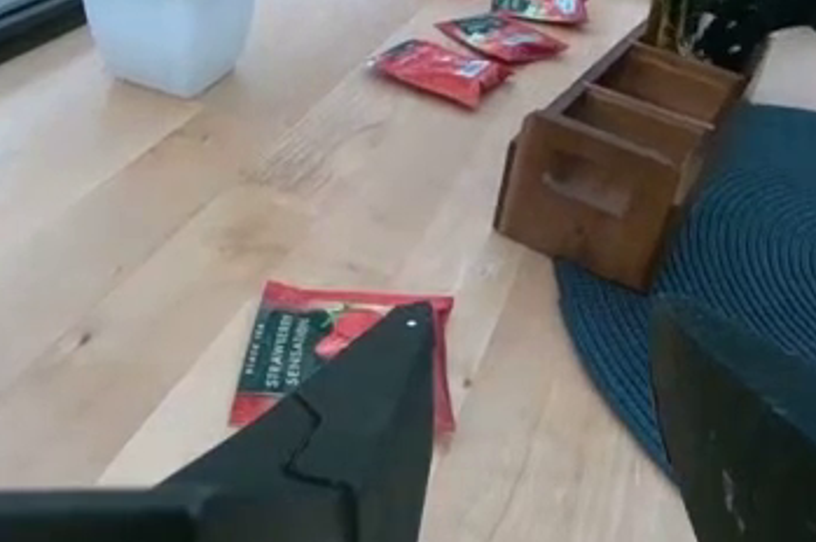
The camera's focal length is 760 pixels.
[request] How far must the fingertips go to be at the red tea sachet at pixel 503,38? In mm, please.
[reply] 432
